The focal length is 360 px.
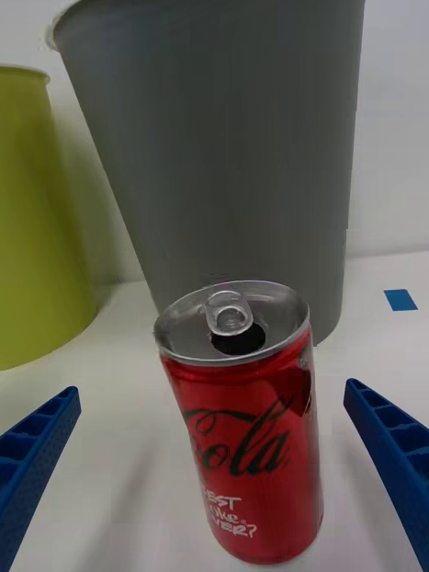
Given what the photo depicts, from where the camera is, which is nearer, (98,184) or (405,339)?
(405,339)

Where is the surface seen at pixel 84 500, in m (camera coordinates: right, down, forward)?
(-0.068, 0.113, 0.186)

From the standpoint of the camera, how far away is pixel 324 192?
0.732 ft

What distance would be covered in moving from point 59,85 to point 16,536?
0.393 m

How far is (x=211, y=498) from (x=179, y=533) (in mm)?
48

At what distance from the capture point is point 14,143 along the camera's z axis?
27.5 centimetres

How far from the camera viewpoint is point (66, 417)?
13.6 cm

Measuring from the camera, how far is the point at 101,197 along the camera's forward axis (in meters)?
0.410

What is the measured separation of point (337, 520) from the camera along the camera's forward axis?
0.514ft

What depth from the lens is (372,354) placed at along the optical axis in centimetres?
25.2

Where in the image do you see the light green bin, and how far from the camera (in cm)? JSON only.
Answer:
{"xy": [31, 224], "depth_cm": 29.7}

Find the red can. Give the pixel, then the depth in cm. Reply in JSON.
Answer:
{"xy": [244, 426], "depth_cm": 10.8}

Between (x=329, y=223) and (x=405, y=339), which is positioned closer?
(x=329, y=223)

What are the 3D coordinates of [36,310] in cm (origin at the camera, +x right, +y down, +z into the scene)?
(-15.7, 2.1, 31.5)

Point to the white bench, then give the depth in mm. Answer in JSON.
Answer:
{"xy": [122, 343], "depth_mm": 325}

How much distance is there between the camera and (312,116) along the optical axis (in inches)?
7.73

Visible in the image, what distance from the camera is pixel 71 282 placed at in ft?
1.126

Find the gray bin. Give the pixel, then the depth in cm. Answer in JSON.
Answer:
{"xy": [232, 132], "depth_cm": 18.9}

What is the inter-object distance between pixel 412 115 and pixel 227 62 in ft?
0.838

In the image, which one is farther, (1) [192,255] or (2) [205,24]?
(1) [192,255]

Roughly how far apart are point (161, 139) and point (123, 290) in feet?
0.888
